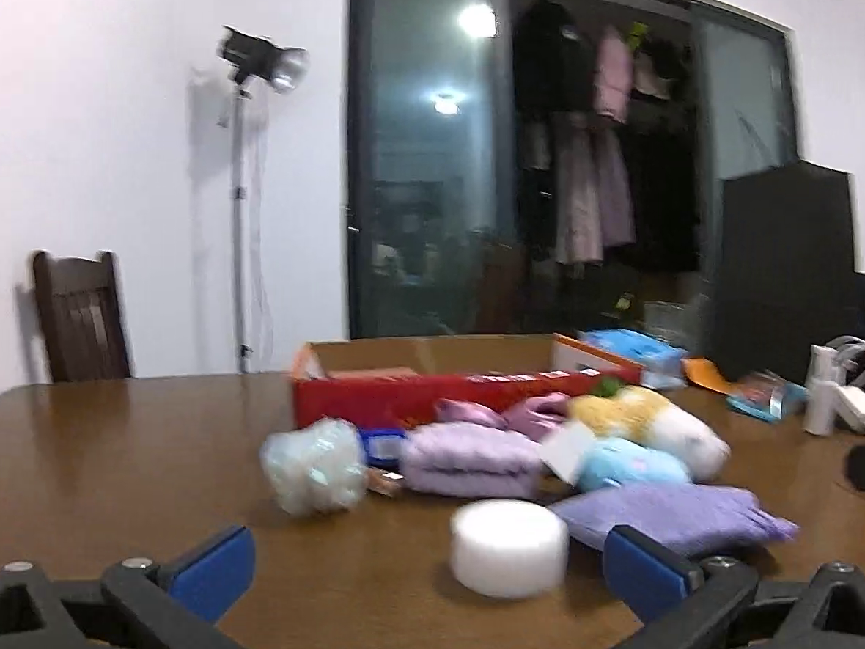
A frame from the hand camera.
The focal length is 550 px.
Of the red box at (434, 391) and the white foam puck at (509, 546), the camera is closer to the white foam puck.
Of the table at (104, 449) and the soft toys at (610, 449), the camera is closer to the soft toys.
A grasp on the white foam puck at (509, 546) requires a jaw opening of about 6.2 cm.
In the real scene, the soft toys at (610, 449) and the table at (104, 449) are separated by 45.9 cm, point to point.
